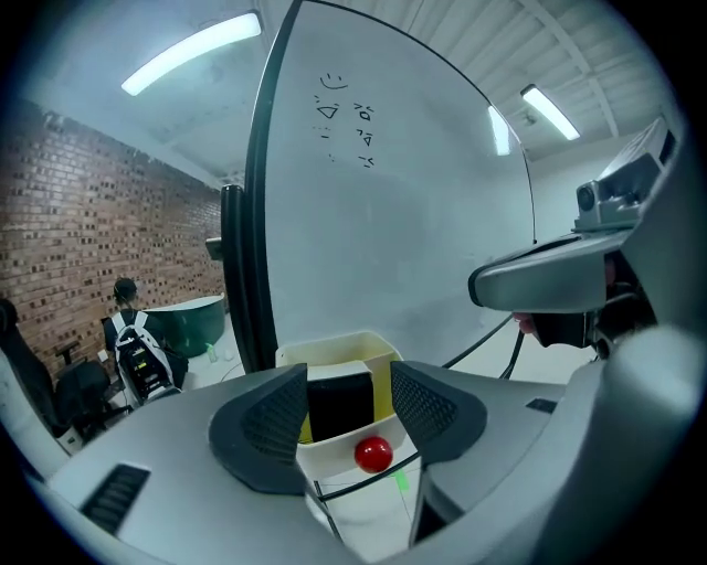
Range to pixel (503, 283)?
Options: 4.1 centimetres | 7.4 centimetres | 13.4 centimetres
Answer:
7.4 centimetres
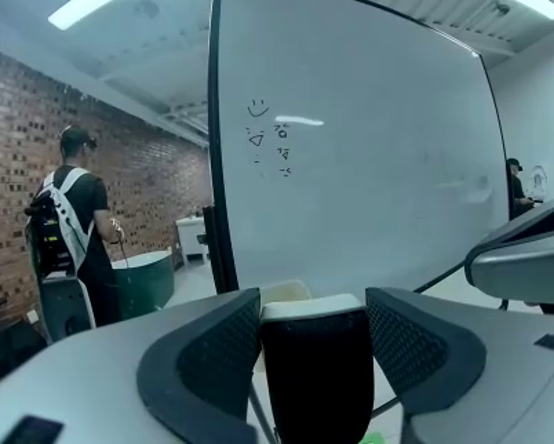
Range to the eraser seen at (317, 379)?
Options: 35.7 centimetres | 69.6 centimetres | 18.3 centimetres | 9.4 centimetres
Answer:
9.4 centimetres
